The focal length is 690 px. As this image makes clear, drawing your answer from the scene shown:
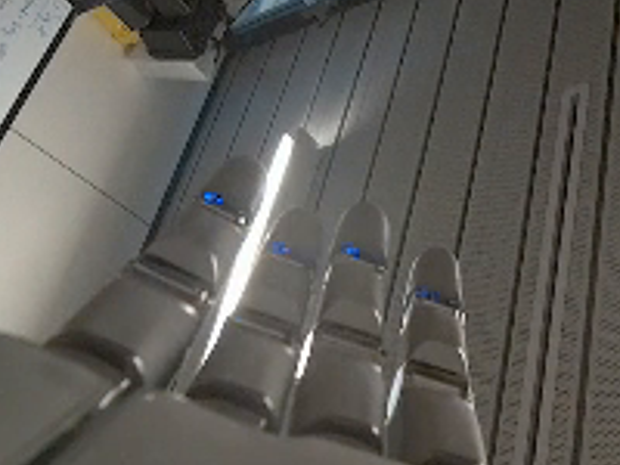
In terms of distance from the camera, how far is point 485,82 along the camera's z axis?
2017mm

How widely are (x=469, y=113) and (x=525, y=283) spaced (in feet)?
2.036

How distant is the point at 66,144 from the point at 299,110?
0.779m

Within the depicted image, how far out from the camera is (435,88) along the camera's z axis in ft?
7.073

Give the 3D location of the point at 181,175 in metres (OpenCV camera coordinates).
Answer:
(-0.456, -0.198, 2.861)

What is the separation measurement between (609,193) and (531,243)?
0.217 m

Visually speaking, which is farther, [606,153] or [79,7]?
[79,7]

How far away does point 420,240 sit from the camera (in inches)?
73.75

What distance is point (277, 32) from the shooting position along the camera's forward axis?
9.796 feet

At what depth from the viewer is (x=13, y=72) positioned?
7.457 ft

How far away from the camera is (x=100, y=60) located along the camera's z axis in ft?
8.998

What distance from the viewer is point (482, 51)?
210.5 cm

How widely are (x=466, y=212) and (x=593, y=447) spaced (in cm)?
72.6

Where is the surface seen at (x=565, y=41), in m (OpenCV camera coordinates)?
(0.733, -0.508, 1.879)

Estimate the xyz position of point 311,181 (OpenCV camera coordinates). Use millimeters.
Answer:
(26, -153, 2343)

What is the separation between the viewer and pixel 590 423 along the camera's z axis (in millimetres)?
1281

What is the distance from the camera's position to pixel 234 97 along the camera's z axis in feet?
9.660

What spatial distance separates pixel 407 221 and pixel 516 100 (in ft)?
1.459

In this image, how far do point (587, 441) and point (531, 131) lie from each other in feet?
2.744
